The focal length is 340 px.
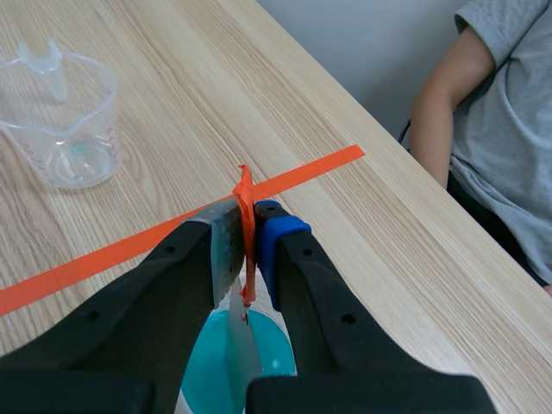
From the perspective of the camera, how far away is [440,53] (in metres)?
0.807

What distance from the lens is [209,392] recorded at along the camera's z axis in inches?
8.53

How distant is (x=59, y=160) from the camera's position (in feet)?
0.849

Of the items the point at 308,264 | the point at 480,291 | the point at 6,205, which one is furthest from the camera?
the point at 480,291

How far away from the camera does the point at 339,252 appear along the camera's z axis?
1.103ft

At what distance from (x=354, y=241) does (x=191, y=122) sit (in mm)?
223

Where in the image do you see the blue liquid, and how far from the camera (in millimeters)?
(220,366), 224 millimeters

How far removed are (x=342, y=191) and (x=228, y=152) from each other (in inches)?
5.32

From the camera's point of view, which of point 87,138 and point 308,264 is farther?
point 87,138

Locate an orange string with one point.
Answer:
(246, 226)

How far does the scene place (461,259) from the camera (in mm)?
369

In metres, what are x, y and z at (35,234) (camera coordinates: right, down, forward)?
(-0.203, 0.024, 0.276)

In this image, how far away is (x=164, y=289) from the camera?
77 mm

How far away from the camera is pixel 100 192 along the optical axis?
1.019 feet

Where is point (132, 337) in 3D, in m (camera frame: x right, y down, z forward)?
(-0.029, 0.026, 0.066)

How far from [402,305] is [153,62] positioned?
407 mm

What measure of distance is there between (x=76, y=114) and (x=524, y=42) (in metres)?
0.689

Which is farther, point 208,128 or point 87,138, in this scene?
point 208,128

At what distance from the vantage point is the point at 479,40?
0.599 metres
